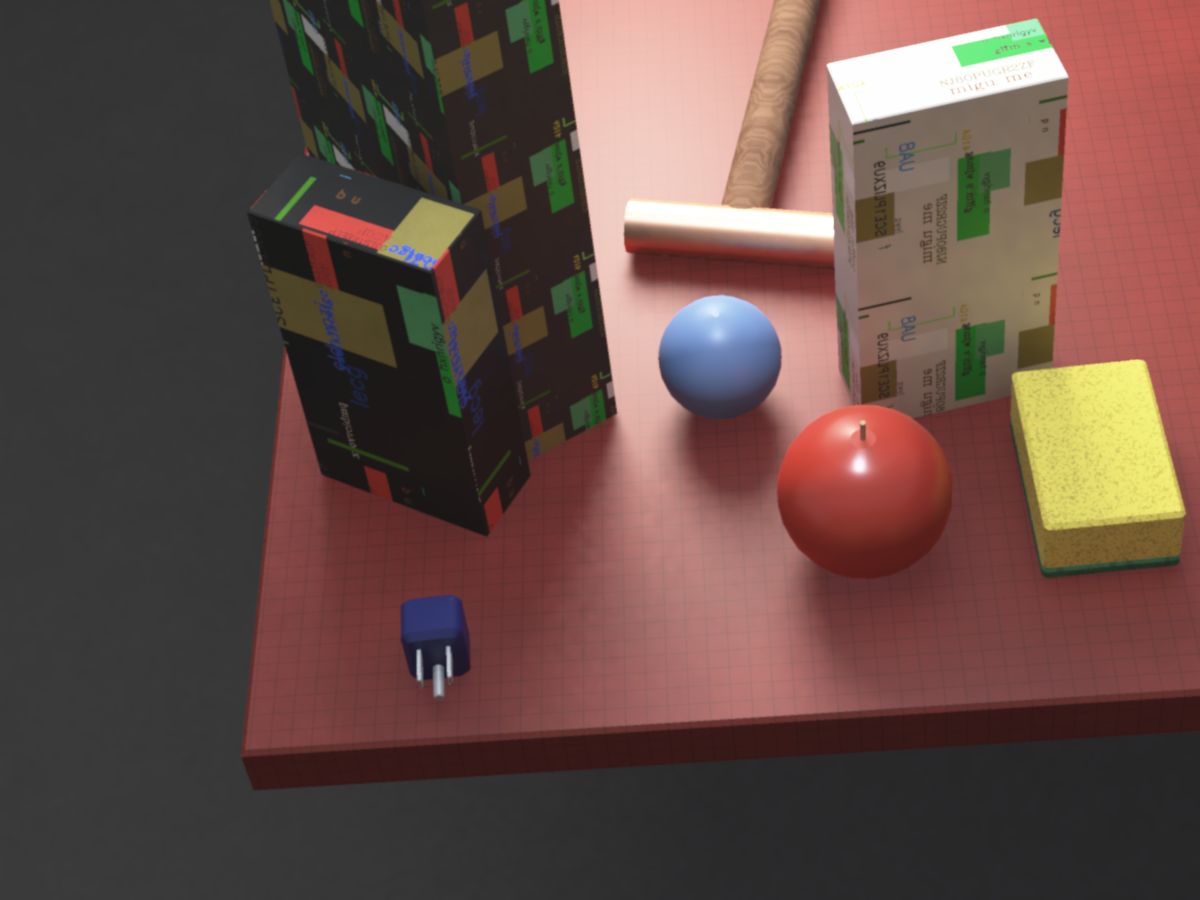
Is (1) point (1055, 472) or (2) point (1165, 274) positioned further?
(2) point (1165, 274)

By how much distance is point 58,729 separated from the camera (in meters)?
2.185

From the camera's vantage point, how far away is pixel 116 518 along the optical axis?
234.3cm

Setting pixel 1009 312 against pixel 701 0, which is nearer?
pixel 1009 312

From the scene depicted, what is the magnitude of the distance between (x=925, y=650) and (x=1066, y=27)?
416 mm

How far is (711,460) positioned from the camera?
3.701 feet

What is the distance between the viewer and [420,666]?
1036 millimetres

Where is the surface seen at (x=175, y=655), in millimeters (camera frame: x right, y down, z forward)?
(-384, 186, 2227)

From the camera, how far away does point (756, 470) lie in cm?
112.1

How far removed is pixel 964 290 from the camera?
1.076 metres

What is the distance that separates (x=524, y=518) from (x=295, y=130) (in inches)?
64.77

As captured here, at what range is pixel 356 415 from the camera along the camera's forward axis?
3.581 feet

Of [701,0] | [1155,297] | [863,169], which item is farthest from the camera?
[701,0]

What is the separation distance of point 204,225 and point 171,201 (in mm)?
58

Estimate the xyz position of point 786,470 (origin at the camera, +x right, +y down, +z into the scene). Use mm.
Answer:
(80, 9, 1050)

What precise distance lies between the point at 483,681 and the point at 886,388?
22.7 centimetres

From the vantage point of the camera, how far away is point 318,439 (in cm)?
112.3
